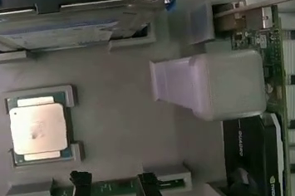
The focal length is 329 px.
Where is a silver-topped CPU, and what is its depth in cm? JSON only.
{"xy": [37, 131], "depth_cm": 25.6}
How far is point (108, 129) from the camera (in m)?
0.270
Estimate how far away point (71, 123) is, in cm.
26.9
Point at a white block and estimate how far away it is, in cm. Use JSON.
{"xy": [211, 85], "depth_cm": 13.4}
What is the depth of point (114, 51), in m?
0.269
